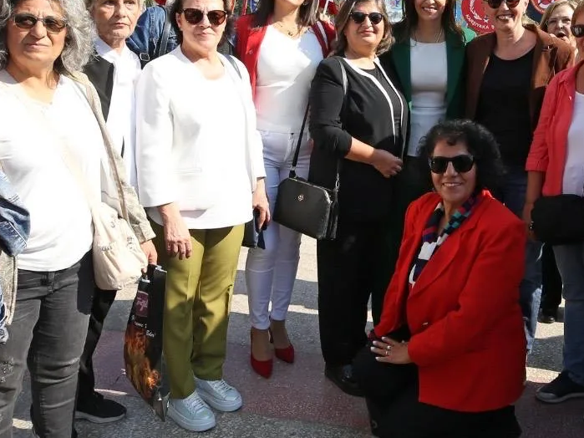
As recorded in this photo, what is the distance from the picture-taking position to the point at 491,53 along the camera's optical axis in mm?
3753

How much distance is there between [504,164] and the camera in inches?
142

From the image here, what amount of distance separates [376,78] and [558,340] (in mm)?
1982

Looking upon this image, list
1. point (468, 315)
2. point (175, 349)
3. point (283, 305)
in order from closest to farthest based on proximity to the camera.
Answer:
point (468, 315), point (175, 349), point (283, 305)

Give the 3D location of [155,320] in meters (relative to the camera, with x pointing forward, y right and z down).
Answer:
(3.10, -0.52, 0.38)

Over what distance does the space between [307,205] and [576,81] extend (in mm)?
1354

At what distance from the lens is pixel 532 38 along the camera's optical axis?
375cm

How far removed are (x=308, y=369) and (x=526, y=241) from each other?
147 centimetres

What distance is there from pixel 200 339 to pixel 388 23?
173 cm

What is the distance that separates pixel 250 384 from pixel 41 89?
6.29 ft

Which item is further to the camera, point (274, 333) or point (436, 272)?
point (274, 333)

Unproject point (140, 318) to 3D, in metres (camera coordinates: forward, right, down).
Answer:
(3.09, -0.57, 0.38)

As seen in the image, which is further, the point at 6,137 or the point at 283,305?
the point at 283,305

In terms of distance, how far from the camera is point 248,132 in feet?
11.3

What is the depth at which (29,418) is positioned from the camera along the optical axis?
3.66 meters

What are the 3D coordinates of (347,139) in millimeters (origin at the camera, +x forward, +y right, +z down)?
(3517, 259, -367)

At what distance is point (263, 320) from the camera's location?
403 cm

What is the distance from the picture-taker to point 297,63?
3769mm

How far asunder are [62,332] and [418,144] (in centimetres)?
185

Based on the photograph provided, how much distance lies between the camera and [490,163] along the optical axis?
3097 mm

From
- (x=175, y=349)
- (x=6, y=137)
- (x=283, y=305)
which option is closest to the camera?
(x=6, y=137)

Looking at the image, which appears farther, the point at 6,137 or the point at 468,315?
the point at 468,315

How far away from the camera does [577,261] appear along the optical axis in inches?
137
